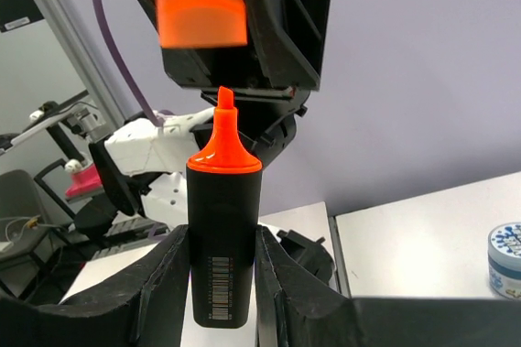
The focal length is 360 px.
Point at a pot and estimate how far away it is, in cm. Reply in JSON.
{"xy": [504, 260], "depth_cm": 40.0}
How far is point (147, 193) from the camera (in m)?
0.475
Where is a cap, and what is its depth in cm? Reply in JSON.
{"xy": [200, 13], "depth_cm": 10.1}
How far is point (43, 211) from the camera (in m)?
2.431
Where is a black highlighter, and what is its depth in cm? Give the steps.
Position in the image: (223, 237)
Edges: (188, 208), (258, 208)
Apparent size = 258 − 188 = 70 px
True size ≈ 2.6 cm
Distance = focal length × true size ÷ apparent size = 360 × 2.6 ÷ 70 = 13.4 cm
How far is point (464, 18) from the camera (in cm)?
53.4
